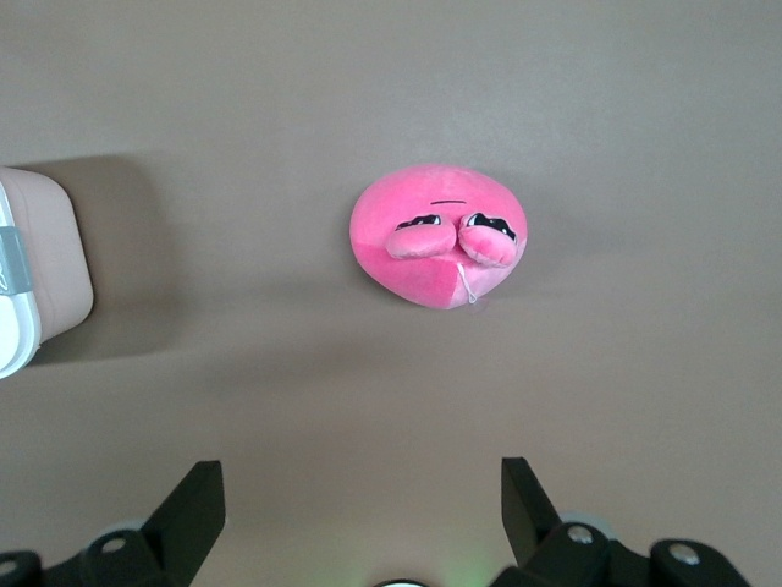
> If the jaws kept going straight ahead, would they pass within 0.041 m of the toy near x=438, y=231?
Nope.
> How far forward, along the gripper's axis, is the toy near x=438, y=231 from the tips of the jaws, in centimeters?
I'd say 25.0 cm.
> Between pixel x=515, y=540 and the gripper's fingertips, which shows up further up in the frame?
In the frame, the gripper's fingertips appear further up.
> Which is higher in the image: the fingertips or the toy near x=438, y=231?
The toy near x=438, y=231 is higher in the image.
